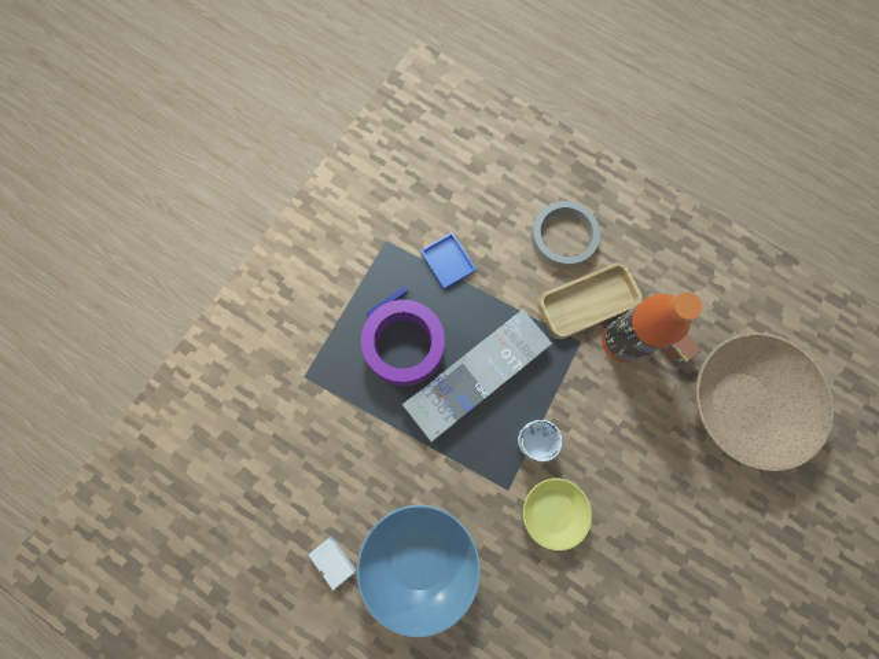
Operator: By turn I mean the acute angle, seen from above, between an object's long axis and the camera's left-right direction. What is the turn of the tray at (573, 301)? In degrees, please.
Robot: 23
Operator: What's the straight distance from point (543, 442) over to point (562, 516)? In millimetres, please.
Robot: 97
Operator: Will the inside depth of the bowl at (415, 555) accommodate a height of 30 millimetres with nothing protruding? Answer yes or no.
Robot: Yes.
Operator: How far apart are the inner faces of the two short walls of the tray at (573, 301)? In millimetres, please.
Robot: 128
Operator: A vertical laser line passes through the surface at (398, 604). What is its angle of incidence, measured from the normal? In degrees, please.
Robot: 46
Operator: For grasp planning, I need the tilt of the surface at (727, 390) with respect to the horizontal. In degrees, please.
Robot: 0
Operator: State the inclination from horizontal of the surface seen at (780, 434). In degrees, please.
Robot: 39
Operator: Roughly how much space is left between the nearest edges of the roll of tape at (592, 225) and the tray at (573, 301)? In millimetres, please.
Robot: 21
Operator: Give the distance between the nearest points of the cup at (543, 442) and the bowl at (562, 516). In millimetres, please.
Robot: 24
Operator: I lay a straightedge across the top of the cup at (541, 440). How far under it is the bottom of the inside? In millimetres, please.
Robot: 40
